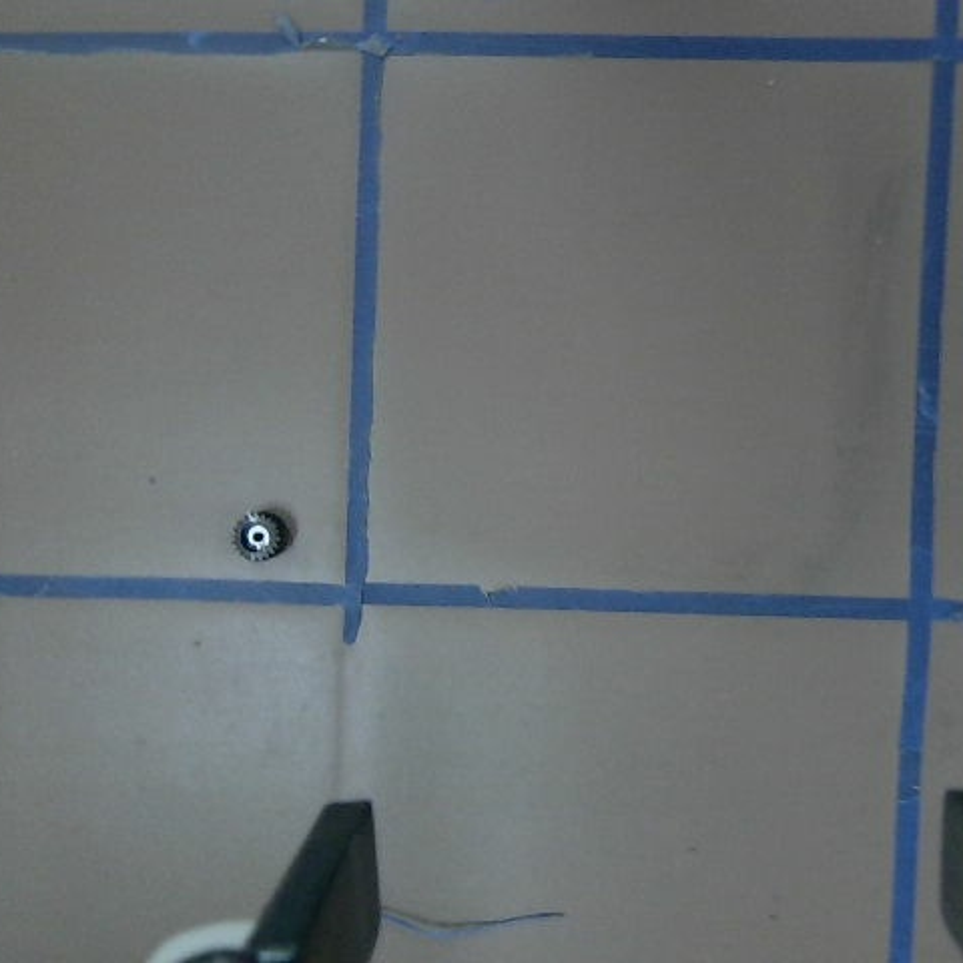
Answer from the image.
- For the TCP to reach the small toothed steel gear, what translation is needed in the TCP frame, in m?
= 0.154 to the left, 0.006 up and 0.250 forward
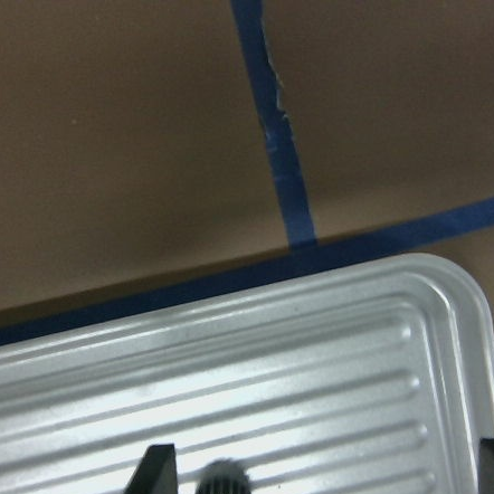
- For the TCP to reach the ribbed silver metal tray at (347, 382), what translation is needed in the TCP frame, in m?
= 0.010 to the right, 0.013 up and 0.028 forward
